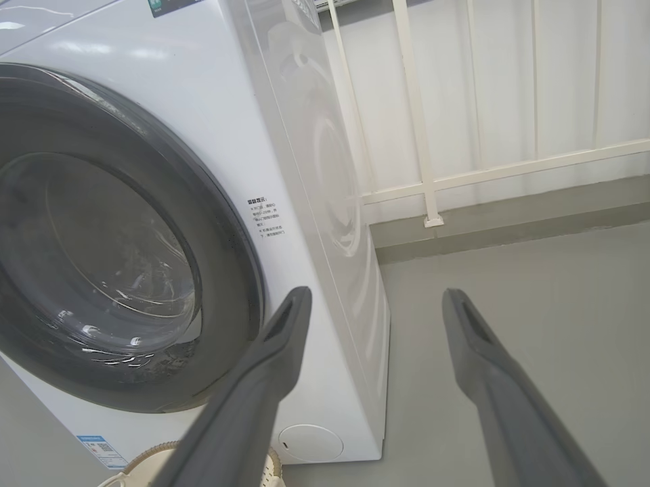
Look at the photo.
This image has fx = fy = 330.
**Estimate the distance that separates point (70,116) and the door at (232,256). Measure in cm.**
Around 20.8 cm.

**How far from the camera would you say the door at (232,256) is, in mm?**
394 mm.

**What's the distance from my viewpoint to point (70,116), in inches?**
It's roughly 14.5 in from the lens.

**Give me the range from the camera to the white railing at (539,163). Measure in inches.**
It's 44.7 in away.

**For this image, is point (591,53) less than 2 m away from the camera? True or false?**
True

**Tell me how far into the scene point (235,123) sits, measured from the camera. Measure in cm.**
35.6 cm.

